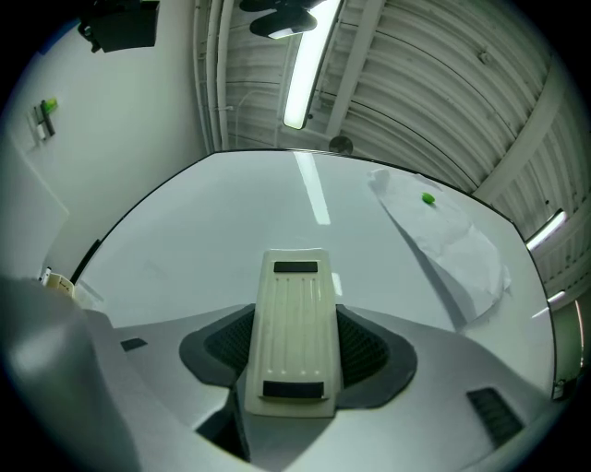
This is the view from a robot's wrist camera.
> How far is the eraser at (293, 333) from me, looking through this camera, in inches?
3.2
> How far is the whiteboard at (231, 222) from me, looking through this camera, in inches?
7.6
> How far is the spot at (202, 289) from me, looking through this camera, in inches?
5.0
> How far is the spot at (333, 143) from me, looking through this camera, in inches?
39.5
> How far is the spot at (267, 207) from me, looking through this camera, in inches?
8.2
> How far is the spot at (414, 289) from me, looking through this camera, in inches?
4.3
